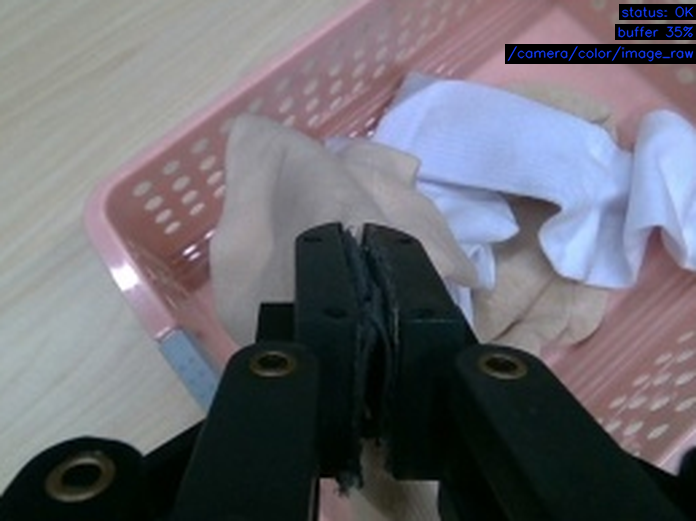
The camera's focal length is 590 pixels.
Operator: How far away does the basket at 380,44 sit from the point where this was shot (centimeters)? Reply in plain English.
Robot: In camera coordinates, the basket at 380,44 has a depth of 29 cm.
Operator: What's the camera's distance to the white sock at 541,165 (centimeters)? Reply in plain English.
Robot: In this image, the depth of the white sock at 541,165 is roughly 27 cm.
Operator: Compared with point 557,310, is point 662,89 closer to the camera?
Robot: No
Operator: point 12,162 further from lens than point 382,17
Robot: Yes
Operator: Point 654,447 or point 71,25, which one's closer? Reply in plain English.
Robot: In the depth comparison of point 71,25 and point 654,447, the closer one is point 654,447.
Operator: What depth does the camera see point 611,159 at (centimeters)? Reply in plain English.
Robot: The camera is separated from point 611,159 by 30 cm.
